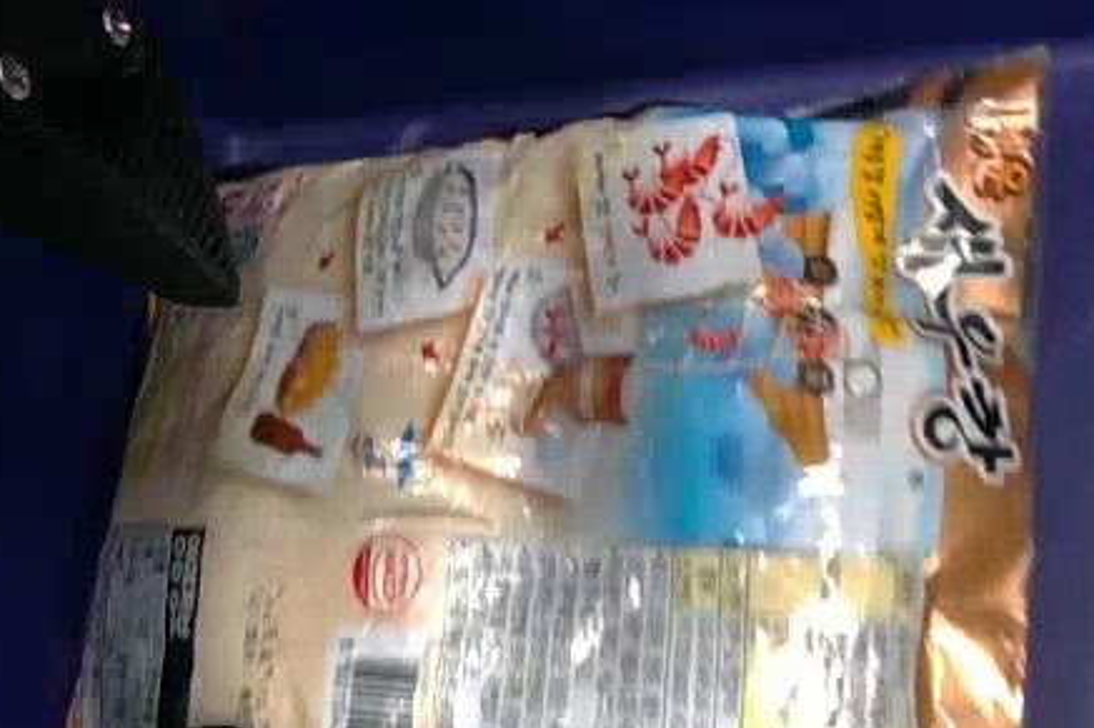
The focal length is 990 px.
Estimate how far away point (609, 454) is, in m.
0.180
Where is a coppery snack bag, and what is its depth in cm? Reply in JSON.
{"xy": [622, 561], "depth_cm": 17.7}
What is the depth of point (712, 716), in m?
0.169
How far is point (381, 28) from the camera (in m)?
0.215
